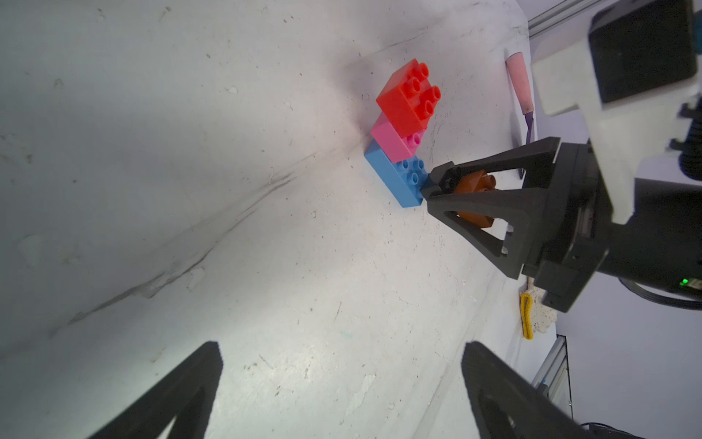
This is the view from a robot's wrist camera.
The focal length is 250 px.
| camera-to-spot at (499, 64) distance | 43.4 centimeters |
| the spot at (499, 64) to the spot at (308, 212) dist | 47.1 centimeters |
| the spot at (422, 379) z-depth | 23.2 centimeters |
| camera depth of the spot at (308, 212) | 16.6 centimeters |
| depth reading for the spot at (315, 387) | 16.0 centimeters |
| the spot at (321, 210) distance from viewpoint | 17.2 centimeters |
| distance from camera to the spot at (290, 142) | 16.1 centimeters |
